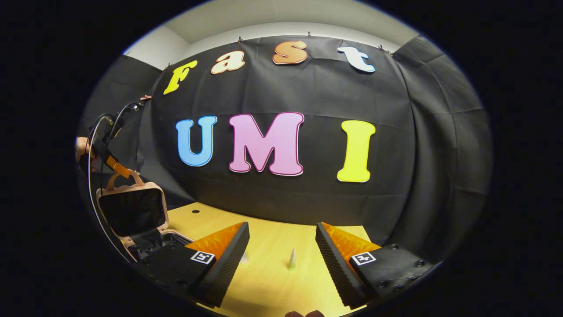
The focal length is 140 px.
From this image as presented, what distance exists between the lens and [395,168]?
0.505 meters

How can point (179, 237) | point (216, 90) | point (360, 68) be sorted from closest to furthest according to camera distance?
1. point (179, 237)
2. point (360, 68)
3. point (216, 90)

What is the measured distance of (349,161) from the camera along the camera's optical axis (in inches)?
21.66

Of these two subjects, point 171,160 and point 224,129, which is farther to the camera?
point 171,160

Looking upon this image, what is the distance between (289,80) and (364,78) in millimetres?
387

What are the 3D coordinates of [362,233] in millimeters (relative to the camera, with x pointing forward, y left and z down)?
(537, -403, 401)

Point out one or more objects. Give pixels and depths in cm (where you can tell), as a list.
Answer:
- yellow wooden table (272, 281)
- lid (132, 209)
- green-capped tube (292, 259): 32.6 cm

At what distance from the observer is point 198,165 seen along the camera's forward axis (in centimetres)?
69.4

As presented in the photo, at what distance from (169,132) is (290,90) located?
80.6cm

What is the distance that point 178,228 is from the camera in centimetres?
49.8

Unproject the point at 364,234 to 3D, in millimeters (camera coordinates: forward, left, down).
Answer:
(523, -409, 401)

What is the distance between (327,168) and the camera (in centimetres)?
57.7

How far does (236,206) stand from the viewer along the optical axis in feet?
2.462

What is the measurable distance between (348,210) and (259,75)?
886mm

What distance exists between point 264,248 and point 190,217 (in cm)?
50.8

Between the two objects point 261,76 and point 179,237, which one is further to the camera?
point 261,76

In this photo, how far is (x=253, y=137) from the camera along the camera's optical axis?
0.612 meters

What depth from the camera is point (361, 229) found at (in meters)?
0.570
